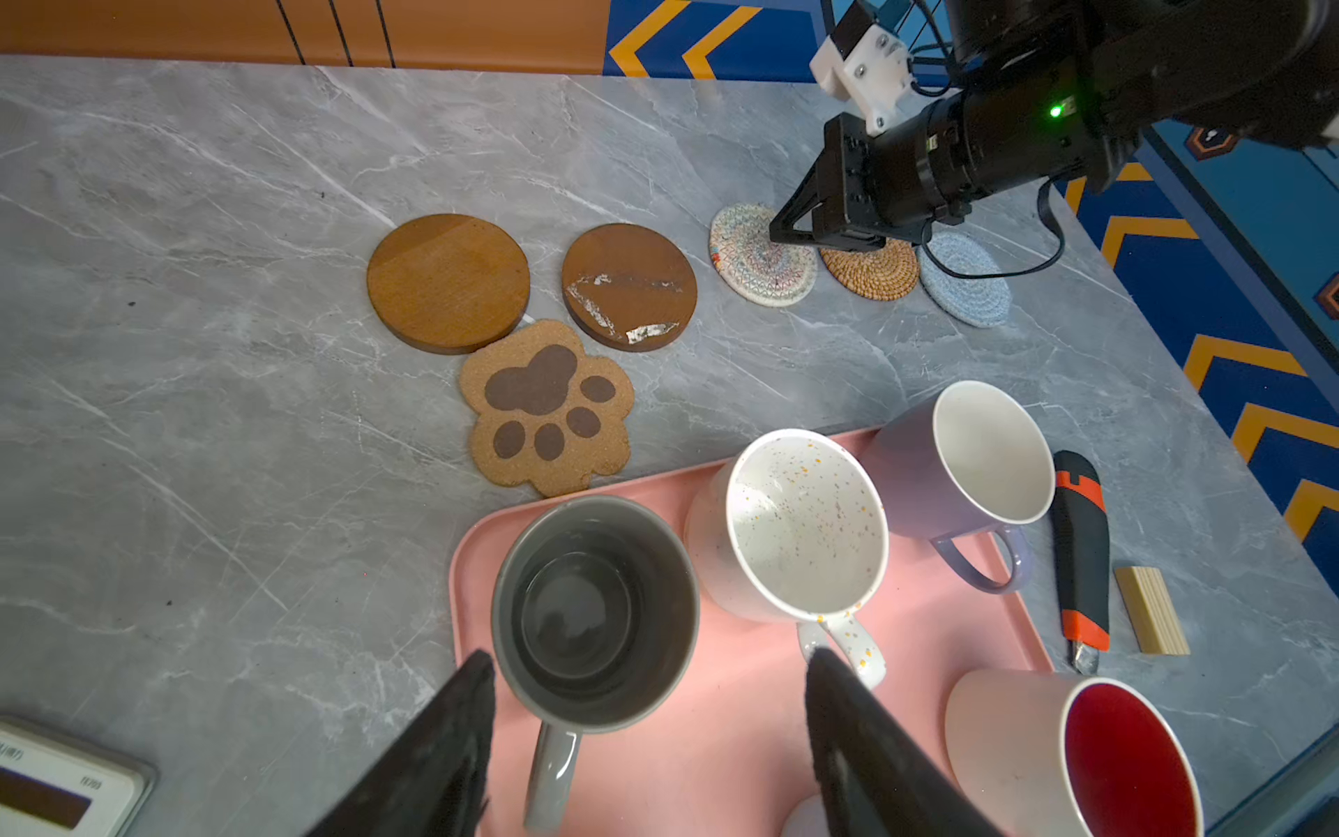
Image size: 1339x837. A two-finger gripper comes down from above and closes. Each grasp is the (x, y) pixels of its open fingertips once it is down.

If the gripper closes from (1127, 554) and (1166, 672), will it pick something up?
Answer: Yes

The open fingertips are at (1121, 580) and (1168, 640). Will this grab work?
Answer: No

